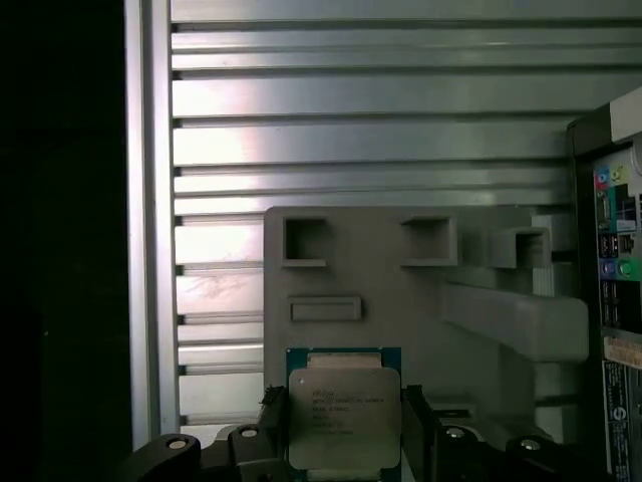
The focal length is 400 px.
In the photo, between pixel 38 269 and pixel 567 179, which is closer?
pixel 567 179

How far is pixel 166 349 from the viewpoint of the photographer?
31.7cm

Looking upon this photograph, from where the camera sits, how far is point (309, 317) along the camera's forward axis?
1.000 feet

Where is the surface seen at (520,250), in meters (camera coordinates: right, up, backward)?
(0.157, -0.003, -0.310)

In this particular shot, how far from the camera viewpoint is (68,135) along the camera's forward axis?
112.2 centimetres

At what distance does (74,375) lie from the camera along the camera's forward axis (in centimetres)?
112.2

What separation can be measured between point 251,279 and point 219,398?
0.323ft

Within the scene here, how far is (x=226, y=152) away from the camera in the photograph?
12.75 inches

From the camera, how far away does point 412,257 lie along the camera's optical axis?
1.049 feet

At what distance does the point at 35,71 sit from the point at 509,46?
4.240 ft

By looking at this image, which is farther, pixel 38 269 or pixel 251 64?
pixel 38 269

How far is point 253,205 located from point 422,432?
0.239 m

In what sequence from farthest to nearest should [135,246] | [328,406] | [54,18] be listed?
[54,18] > [135,246] > [328,406]

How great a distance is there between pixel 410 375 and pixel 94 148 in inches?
45.07

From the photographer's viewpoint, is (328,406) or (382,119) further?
(382,119)

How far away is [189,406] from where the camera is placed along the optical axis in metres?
0.317

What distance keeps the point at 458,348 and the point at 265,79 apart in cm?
27.1

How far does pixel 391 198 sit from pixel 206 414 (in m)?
0.230

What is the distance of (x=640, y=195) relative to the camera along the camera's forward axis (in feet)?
0.899

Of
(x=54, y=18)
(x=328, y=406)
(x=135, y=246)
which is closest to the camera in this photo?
(x=328, y=406)

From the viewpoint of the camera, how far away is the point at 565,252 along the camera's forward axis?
332mm

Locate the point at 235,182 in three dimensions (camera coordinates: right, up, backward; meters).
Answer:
(-0.069, 0.052, -0.324)

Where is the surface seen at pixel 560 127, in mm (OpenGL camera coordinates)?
(204, 101, -334)
